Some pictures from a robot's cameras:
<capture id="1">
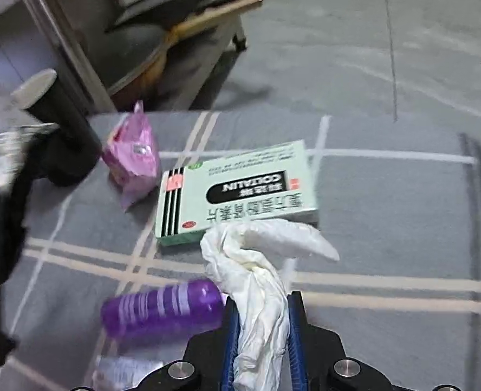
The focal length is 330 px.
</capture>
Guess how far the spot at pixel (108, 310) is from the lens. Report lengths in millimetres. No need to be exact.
205
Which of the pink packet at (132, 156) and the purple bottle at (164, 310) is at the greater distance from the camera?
pink packet
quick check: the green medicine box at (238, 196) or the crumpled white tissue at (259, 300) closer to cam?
crumpled white tissue
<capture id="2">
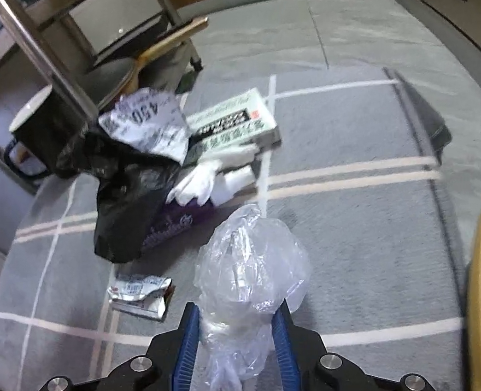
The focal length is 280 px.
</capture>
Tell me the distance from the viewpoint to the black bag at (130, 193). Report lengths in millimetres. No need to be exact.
197
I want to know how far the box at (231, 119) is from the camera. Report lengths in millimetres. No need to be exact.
262
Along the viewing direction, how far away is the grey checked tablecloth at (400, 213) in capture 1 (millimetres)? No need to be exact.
228
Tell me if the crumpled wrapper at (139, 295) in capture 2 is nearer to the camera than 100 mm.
no
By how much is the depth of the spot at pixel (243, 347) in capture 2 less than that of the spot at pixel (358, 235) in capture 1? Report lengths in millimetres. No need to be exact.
123
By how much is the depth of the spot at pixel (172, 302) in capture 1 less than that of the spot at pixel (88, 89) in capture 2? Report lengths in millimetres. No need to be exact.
359
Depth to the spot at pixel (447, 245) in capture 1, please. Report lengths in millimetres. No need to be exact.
201
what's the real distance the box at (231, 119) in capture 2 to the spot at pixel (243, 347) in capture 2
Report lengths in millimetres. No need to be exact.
207
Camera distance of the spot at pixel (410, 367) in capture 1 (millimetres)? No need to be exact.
162
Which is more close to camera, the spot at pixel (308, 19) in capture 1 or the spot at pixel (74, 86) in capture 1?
spot at pixel (74, 86) in capture 1
